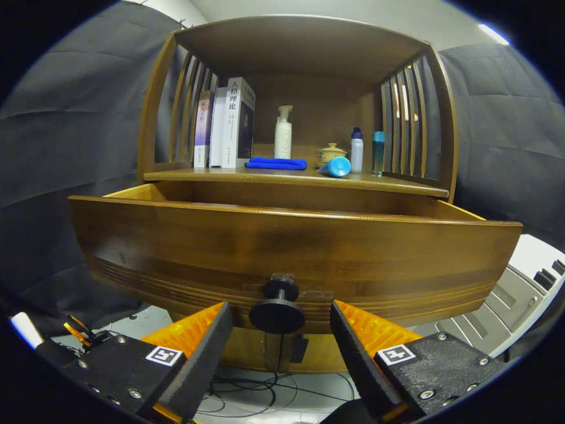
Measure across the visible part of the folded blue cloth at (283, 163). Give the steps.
True size ≈ 13.8 cm
Opposite edges: (247, 162), (307, 165)
Size in pixels = sqrt((307 - 247)^2 + (165 - 162)^2) = 60 px
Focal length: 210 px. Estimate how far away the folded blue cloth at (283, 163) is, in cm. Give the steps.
Distance = focal length * true size / size in pixels = 210 * 13.8 / 60 = 48.3 cm
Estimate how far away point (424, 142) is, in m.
0.33
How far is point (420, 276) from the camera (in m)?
0.14
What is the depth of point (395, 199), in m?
0.36
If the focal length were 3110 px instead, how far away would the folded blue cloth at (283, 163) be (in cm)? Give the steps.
Distance = focal length * true size / size in pixels = 3110 * 13.8 / 60 = 715.3 cm
